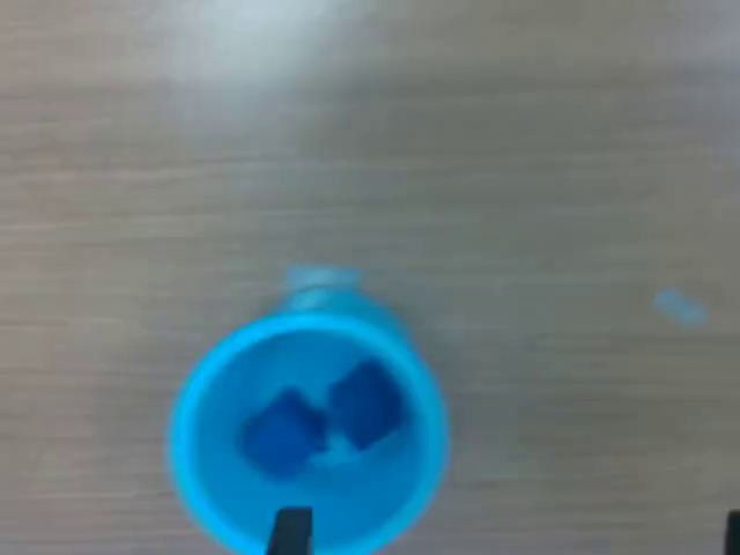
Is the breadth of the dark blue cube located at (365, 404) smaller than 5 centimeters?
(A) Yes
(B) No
(A) Yes
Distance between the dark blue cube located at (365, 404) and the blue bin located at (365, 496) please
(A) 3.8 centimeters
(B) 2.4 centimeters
(A) 3.8 centimeters
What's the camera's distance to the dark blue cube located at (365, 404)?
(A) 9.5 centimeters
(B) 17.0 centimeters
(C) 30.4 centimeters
(C) 30.4 centimeters
